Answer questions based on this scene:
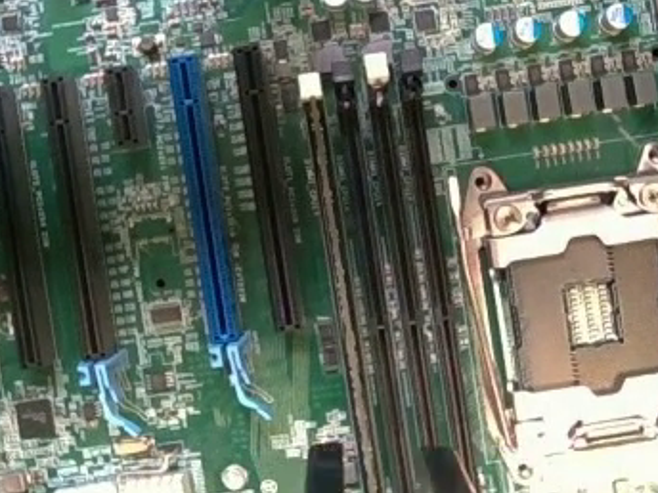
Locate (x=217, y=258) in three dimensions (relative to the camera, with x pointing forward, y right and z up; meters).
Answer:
(0.233, -0.035, -0.004)

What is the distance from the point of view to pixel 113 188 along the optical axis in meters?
0.242

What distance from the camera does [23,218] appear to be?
0.238m

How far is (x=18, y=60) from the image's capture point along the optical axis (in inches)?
9.37

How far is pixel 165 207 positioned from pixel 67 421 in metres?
0.077

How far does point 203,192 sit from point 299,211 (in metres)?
0.031

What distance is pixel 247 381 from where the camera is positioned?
0.233 m

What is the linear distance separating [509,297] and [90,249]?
0.133 meters

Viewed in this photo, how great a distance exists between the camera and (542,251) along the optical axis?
0.779 ft

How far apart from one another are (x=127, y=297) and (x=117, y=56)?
0.255 feet

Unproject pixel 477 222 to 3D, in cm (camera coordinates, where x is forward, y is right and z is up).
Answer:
(24.0, 4.7, 0.8)

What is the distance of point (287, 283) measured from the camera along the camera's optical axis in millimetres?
234

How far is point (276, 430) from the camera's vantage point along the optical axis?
0.812 feet

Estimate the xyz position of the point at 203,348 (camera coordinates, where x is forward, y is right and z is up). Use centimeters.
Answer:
(24.6, -4.0, -3.3)

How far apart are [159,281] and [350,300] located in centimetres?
6.2

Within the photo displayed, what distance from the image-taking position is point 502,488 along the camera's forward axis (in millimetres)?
248

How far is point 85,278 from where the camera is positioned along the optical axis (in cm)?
23.6
